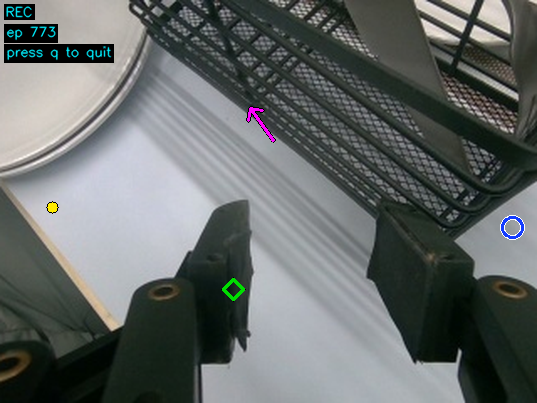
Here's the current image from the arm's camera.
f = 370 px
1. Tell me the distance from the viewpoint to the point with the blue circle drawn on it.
It's 17.2 cm away.
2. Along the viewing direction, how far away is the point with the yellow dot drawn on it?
Around 23.3 cm.
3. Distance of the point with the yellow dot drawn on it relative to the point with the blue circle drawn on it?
26.1 cm
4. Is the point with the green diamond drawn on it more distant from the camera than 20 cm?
No
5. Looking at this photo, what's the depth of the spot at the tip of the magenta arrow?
18.4 cm.
